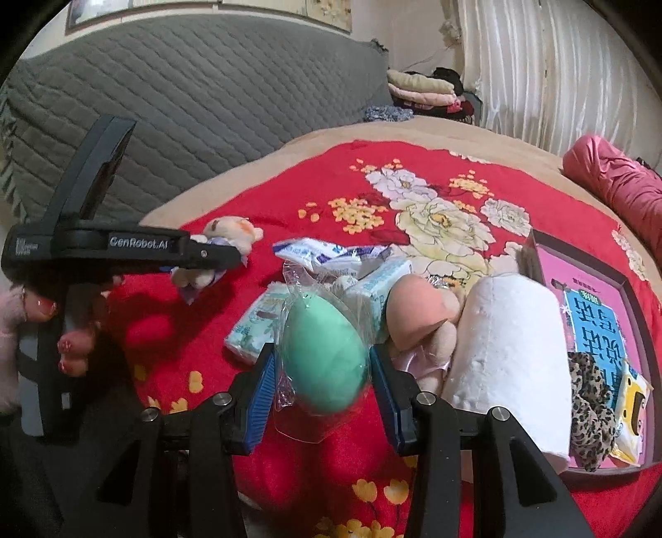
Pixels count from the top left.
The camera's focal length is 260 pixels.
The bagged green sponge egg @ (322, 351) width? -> 3.6 cm
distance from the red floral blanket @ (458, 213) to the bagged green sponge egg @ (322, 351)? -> 36.4 cm
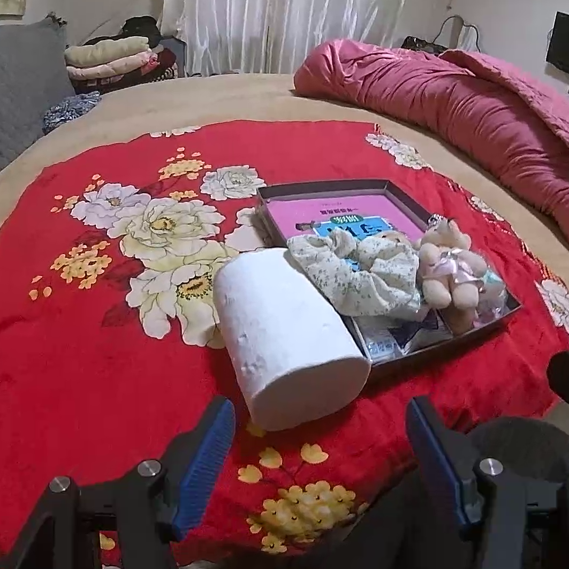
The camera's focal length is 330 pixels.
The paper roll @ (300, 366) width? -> 8.2 cm
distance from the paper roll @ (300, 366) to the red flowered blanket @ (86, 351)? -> 22.2 cm
